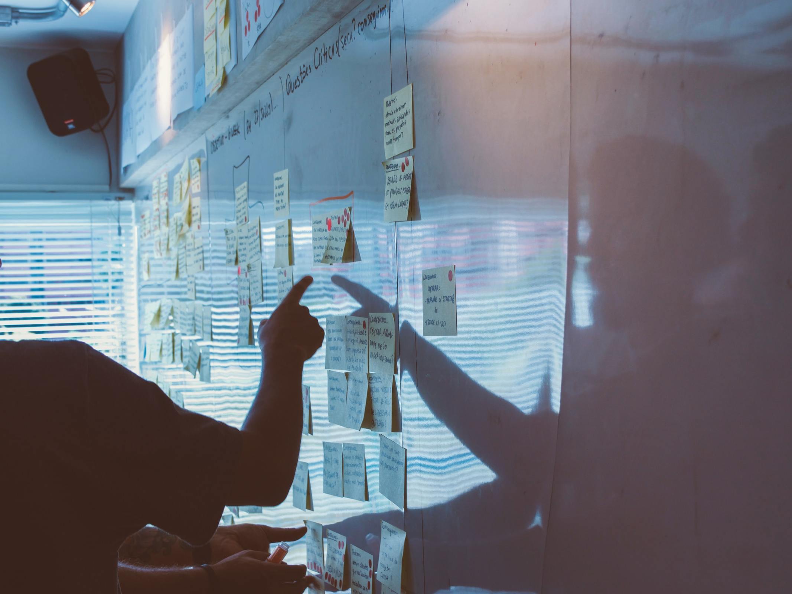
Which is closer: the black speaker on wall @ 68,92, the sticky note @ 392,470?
The sticky note

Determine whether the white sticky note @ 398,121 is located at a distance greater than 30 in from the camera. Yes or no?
Yes

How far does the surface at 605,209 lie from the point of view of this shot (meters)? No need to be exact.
0.94 m

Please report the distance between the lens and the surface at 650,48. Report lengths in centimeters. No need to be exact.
90 cm

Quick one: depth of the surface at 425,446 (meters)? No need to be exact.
1.19 m

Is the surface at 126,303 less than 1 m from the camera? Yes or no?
No

